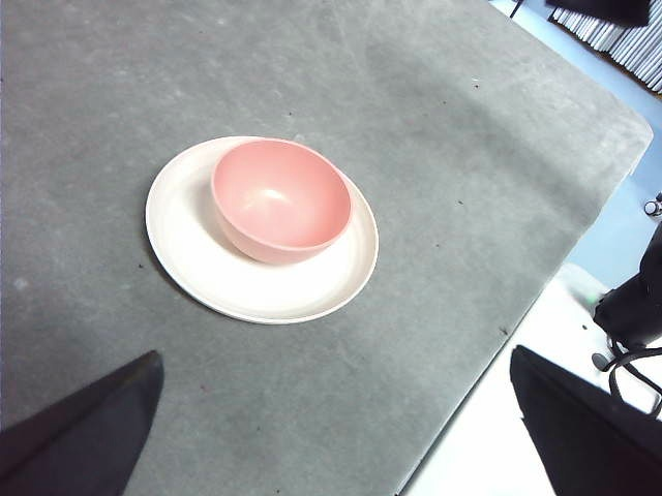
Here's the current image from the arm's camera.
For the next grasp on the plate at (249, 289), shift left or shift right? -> Left
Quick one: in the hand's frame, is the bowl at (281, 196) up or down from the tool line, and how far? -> 1.6 inches down
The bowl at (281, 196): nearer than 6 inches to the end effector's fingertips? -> Nope
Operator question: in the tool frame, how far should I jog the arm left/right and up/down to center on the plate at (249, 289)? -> 2.9 inches to the left, 3.7 inches down
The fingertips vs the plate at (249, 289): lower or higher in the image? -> Lower
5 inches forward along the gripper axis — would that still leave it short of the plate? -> Yep
